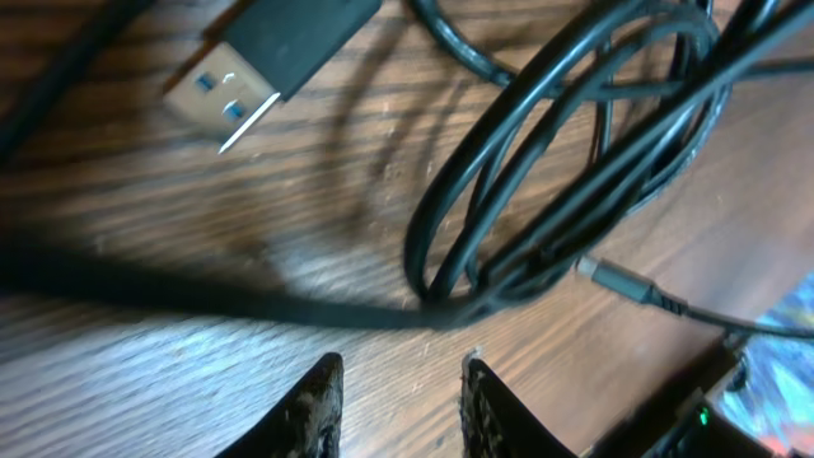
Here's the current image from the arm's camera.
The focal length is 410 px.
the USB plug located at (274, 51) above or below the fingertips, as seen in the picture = above
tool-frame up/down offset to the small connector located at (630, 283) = 4.7 cm down
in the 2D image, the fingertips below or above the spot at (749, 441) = above
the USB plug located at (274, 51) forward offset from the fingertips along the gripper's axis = 1.0 cm
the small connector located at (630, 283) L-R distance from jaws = 11.6 cm to the right
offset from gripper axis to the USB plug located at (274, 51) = 2.3 cm to the left and 6.8 cm up
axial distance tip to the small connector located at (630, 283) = 11.0 cm
